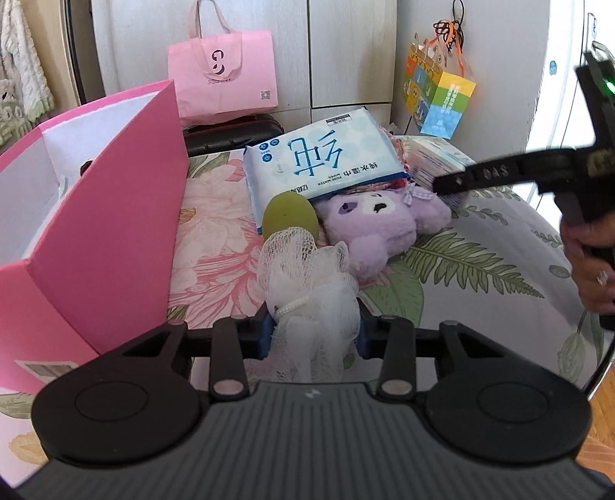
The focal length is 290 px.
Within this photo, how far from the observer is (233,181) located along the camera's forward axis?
0.289 meters

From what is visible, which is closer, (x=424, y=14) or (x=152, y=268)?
(x=152, y=268)

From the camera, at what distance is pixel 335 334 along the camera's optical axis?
0.118 meters

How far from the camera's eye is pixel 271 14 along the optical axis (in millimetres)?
700

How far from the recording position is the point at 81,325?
72 millimetres

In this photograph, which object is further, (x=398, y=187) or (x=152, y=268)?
(x=398, y=187)

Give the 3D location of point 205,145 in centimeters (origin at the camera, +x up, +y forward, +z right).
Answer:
(25.2, 72.1, -28.6)

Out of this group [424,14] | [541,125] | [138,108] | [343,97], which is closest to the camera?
[138,108]

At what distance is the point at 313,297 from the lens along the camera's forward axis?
4.81 inches

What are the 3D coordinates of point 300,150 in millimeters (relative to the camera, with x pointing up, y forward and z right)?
(70, 224, -8)

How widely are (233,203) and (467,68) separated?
70.1 cm

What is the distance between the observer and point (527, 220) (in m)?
0.242

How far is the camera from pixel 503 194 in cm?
28.0

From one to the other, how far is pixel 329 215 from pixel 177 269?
0.391 ft

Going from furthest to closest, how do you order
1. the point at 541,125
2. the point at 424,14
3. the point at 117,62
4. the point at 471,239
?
the point at 424,14 > the point at 117,62 > the point at 541,125 > the point at 471,239

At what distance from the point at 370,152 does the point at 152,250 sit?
0.173 metres

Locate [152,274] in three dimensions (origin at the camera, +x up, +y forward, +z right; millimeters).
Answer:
(-23, 154, -95)

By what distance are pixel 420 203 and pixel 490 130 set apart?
23.69 inches

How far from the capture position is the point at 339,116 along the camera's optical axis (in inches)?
9.14

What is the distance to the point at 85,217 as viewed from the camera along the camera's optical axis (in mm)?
85

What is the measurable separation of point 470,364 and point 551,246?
248 millimetres

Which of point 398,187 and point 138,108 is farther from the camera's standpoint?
point 138,108

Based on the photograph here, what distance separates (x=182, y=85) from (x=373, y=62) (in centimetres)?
67.7
